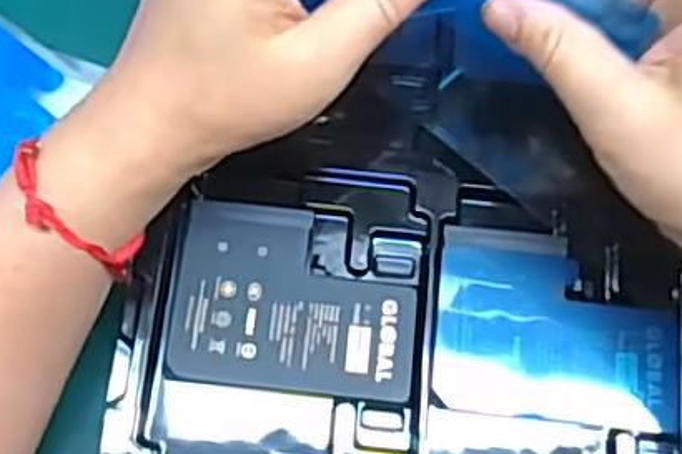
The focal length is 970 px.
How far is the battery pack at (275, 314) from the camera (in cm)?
35.9
